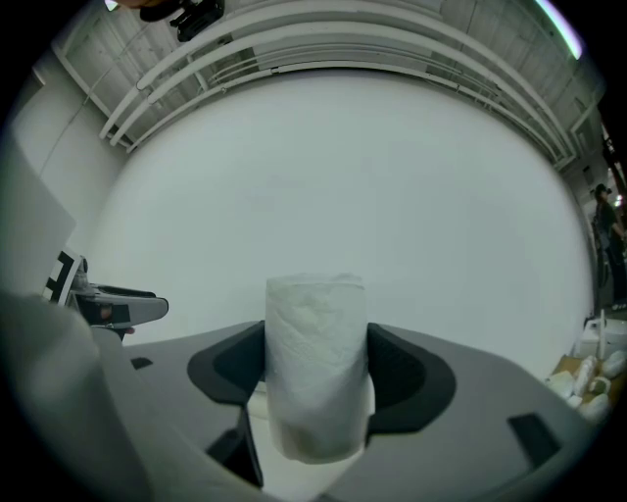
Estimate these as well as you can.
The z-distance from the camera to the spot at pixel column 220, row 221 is 32.0 centimetres.
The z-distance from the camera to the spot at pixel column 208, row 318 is 27.7 centimetres.
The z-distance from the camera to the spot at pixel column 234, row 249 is 30.3 centimetres.
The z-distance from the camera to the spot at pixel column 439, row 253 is 27.2 centimetres.
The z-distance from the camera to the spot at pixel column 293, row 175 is 33.4 centimetres.
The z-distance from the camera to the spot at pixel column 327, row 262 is 28.4 centimetres.
